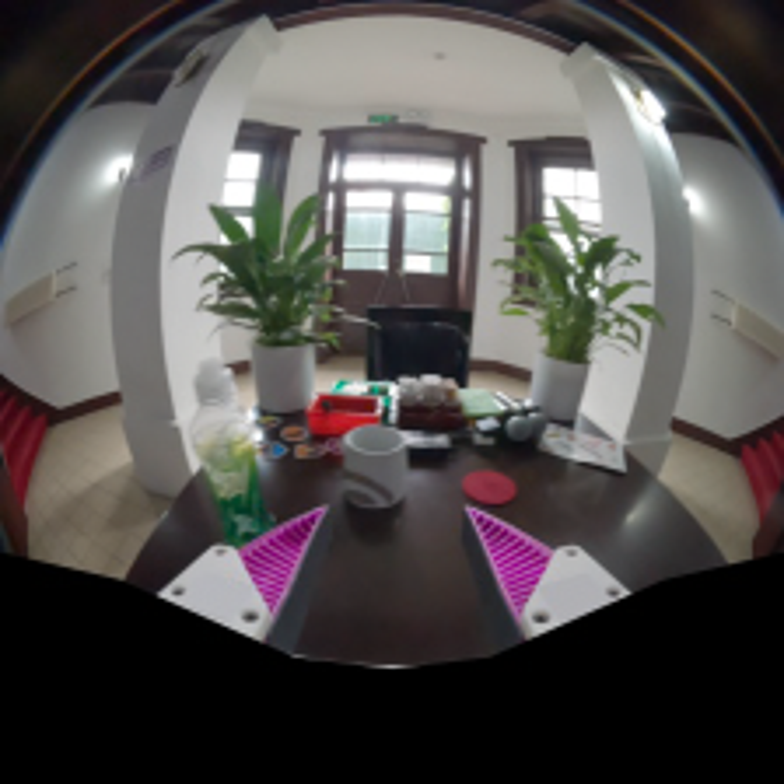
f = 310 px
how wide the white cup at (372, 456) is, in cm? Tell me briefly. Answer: The true width of the white cup at (372, 456) is 7.1 centimeters.
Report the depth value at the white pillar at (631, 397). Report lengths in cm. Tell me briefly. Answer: Along the camera's viewing axis, the white pillar at (631, 397) is 84.1 centimeters out.
